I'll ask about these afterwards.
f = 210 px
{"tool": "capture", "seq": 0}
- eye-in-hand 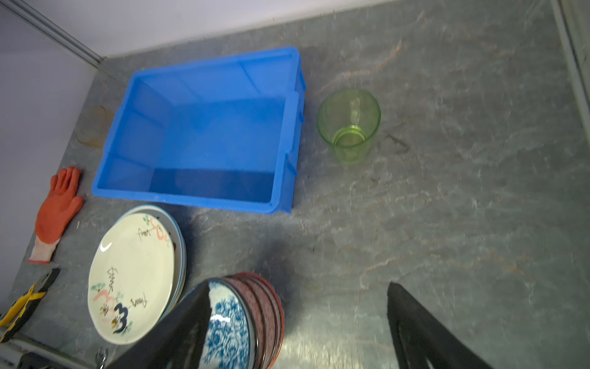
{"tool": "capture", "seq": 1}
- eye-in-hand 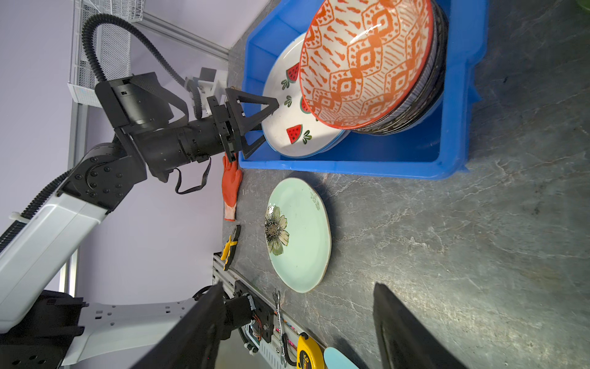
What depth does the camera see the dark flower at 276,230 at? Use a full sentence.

From where the picture was taken, the dark flower at 276,230 is about 18.1 in away.

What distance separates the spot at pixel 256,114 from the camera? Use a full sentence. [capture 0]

From where the picture was taken, the spot at pixel 256,114 is about 16.7 in away.

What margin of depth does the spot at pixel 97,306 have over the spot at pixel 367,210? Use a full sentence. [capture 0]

The spot at pixel 97,306 sits deeper in the scene than the spot at pixel 367,210, by 2.0 in.

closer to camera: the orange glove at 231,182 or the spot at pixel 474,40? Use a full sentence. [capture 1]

Of the orange glove at 231,182 and the spot at pixel 474,40, the shallower in depth is the spot at pixel 474,40.

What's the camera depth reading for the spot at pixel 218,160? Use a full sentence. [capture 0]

The camera is separated from the spot at pixel 218,160 by 16.7 in.

